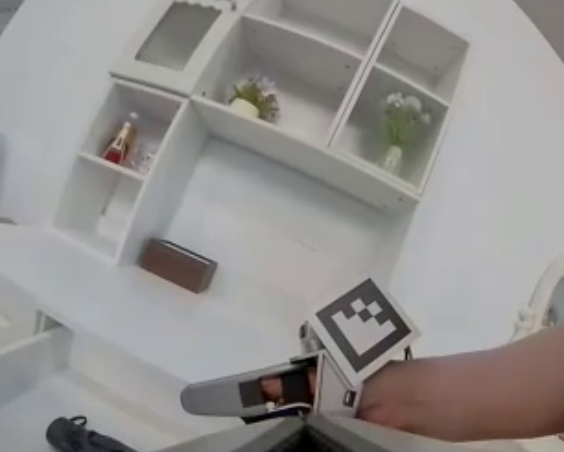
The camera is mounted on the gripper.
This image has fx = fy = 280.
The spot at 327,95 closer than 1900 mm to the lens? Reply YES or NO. YES
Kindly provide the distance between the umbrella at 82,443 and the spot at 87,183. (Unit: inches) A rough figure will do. 33
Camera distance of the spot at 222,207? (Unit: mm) 975
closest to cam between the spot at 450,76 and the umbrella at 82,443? umbrella at 82,443
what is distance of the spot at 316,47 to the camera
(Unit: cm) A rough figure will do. 80
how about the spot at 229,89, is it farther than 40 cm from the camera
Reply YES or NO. YES
